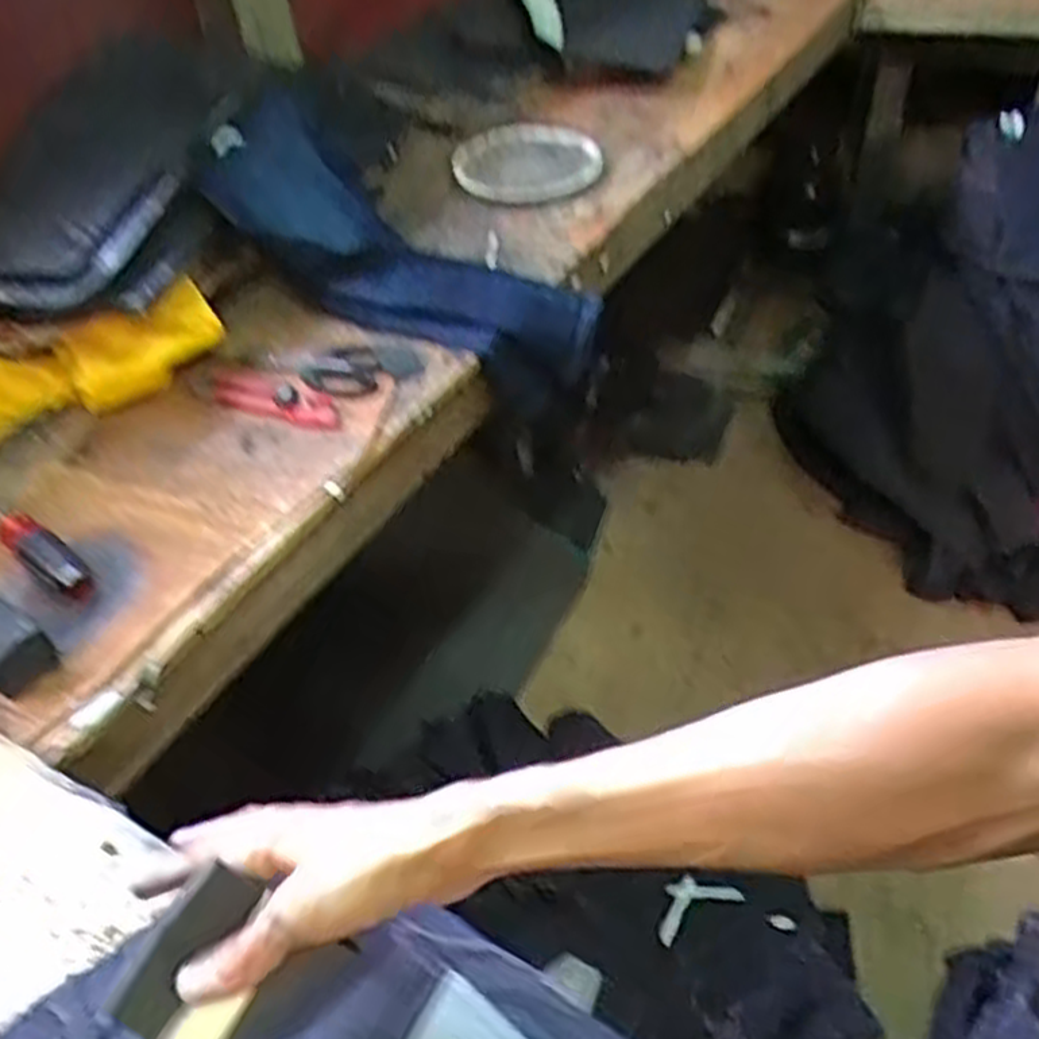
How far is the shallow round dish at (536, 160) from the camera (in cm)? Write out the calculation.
Edges: (451, 164), (604, 164)
Physical size ≈ 19.2 cm
Size in pixels = 604 - 451 = 153 px
Focal length ≈ 1020 px
Distance from the camera = focal length × physical size / size in pixels = 1020 × 19.2 / 153 = 128.0 cm
